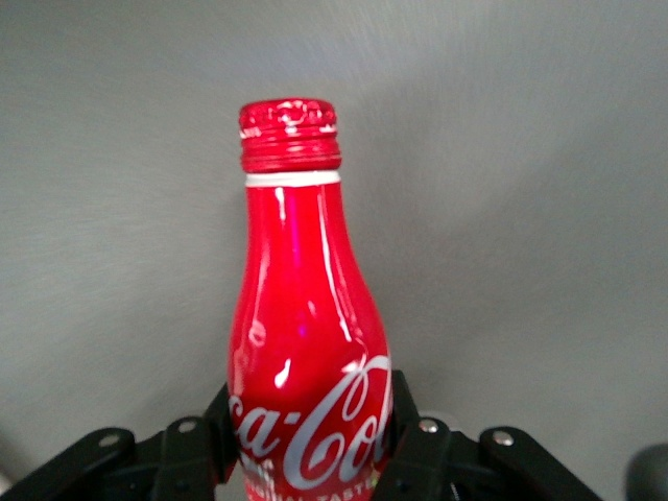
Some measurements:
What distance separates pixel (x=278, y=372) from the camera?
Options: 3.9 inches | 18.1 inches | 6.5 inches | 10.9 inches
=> 3.9 inches
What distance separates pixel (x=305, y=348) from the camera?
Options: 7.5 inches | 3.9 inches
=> 3.9 inches
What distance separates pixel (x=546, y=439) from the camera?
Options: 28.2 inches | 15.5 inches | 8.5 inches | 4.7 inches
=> 8.5 inches
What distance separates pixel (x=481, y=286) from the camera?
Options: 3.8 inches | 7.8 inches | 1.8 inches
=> 7.8 inches
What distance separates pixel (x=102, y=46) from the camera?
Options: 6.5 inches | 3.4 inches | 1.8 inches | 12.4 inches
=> 6.5 inches
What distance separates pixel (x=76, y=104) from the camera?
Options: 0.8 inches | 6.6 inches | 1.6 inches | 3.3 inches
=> 6.6 inches
